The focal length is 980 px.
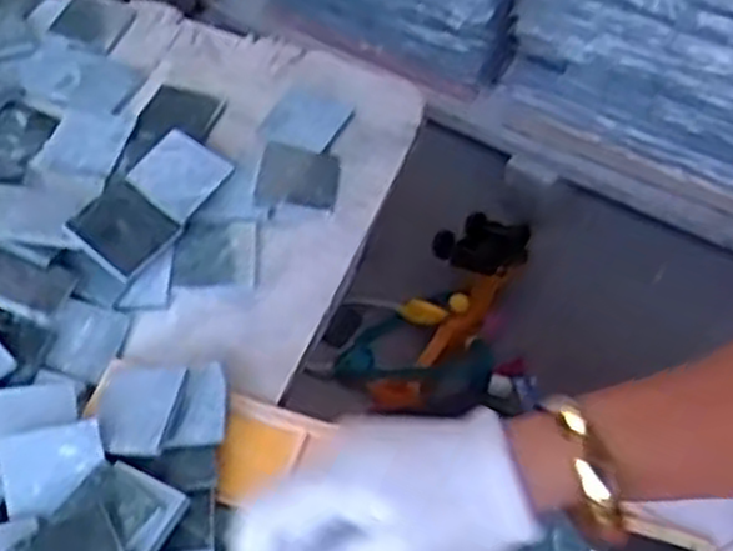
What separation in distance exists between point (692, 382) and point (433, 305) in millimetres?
769

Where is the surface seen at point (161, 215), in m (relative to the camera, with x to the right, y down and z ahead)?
(-0.120, -0.035, 0.577)

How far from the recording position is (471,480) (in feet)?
1.169

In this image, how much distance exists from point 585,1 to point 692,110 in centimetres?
17.8

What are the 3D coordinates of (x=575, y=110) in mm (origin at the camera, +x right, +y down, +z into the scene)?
(265, -208, 1265)

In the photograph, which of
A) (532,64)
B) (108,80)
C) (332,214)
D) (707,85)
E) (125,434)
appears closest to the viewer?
(125,434)

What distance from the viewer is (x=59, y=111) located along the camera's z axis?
2.157 ft

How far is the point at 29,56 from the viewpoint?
0.696 m

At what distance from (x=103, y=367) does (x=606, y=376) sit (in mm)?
750

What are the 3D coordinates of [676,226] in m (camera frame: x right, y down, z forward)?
(0.383, -0.059, 1.225)

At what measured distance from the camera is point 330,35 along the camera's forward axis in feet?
4.525

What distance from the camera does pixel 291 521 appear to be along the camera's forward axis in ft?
1.200

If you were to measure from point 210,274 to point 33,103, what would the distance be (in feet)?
0.651

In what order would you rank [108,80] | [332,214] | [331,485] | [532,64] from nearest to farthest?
1. [331,485]
2. [332,214]
3. [108,80]
4. [532,64]

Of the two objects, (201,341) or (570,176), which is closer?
(201,341)

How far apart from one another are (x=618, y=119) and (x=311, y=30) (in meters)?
0.442

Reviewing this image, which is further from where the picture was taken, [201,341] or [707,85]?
[707,85]

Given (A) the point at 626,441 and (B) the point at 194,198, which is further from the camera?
(B) the point at 194,198

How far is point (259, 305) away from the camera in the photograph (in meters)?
0.561

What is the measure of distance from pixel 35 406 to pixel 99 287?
3.52 inches

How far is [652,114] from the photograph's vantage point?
120.6cm

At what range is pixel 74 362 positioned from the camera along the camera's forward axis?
0.532 m

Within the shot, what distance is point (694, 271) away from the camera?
3.991 feet
